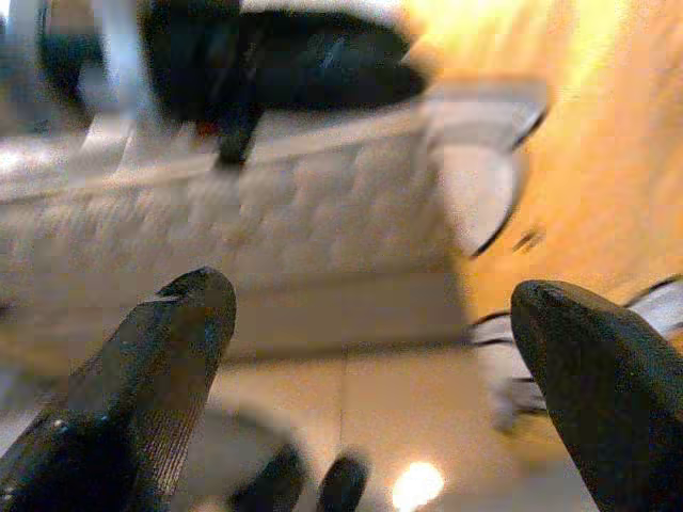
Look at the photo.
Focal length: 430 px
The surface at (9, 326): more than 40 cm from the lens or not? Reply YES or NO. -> YES.
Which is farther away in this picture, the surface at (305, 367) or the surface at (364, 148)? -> The surface at (305, 367).
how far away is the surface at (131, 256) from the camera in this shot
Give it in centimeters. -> 69.7 cm.
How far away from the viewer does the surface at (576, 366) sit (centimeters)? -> 7.9 cm.
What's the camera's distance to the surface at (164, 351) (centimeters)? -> 6.7 cm.
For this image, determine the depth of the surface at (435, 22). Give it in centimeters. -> 38.2 cm.
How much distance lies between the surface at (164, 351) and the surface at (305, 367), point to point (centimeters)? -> 83.2 cm.
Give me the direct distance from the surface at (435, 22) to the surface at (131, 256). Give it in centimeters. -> 56.7 cm.
